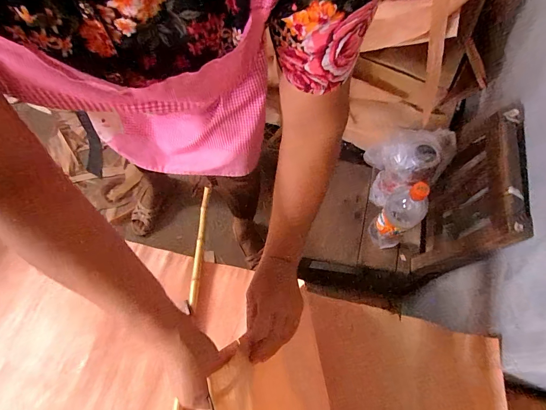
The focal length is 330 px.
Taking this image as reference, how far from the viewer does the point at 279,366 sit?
0.444m

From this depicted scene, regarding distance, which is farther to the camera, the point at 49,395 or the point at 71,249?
the point at 49,395

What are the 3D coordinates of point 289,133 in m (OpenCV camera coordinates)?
(0.021, -0.091, 0.417)

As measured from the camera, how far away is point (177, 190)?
1225mm

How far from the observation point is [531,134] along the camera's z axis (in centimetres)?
60.9

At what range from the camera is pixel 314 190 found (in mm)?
428

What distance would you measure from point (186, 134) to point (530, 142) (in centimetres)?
68.6

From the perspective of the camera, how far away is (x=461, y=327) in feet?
2.276

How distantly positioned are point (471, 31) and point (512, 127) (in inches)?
15.02

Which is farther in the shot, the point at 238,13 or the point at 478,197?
the point at 478,197

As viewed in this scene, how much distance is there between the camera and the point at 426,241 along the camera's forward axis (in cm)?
80.1

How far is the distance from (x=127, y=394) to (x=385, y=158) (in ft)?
2.345

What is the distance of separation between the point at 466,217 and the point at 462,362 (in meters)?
0.287

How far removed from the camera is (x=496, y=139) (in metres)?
0.646

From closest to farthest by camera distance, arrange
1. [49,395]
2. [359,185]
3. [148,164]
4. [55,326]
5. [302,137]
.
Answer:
[302,137] → [49,395] → [55,326] → [148,164] → [359,185]

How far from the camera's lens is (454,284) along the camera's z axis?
0.744 meters

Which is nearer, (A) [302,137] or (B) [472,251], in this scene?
(A) [302,137]

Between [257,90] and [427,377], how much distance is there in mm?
600

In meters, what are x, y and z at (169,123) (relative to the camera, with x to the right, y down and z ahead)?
(-0.229, -0.182, 0.726)

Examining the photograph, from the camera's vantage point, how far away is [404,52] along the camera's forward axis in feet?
2.652

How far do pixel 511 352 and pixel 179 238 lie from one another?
3.309ft

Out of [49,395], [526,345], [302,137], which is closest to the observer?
[302,137]

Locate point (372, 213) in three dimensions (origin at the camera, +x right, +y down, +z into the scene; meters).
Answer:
(0.263, 0.021, 0.861)
